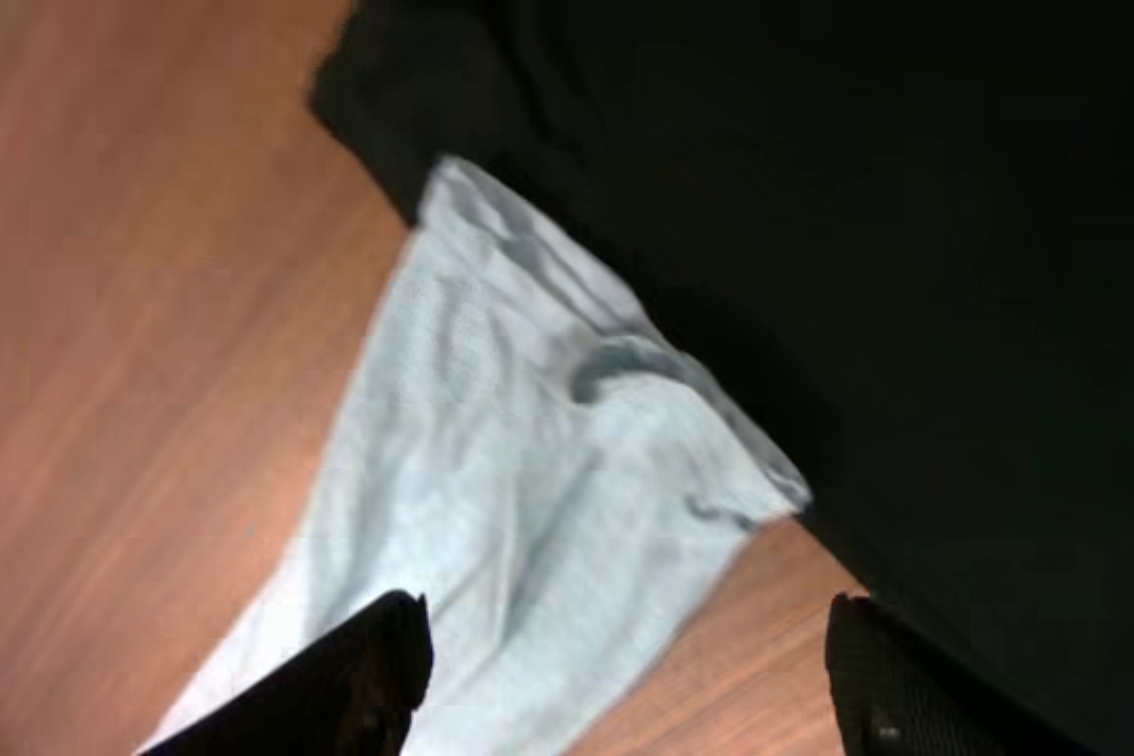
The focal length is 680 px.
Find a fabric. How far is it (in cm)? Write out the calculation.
Location: (553, 481)
Endpoints: (325, 455), (677, 631)
Span in the image = √((677 − 325)² + (631 − 455)²) = 394 px
True span ≈ 18.1 cm
Depth = focal length × true span / span in the image = 680 × 18.1 / 394 = 31.2 cm
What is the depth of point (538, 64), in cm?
26.5
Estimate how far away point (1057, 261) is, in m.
0.21
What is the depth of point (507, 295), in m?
0.27
